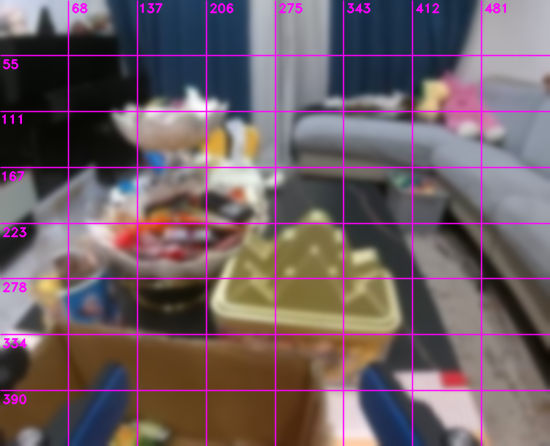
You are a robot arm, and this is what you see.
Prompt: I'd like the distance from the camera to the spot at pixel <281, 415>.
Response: 0.28 metres

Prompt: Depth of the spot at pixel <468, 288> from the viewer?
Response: 1.25 metres

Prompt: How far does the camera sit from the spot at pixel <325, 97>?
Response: 2.53 metres

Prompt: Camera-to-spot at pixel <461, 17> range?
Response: 2.14 metres

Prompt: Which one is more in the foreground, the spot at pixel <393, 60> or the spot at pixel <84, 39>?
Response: the spot at pixel <84, 39>

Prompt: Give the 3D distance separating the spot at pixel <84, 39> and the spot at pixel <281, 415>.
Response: 2.55 metres

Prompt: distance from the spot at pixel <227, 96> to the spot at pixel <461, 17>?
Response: 1.96 metres

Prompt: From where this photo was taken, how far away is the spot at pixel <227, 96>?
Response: 2.48 metres

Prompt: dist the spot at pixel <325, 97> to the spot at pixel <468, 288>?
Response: 1.79 metres

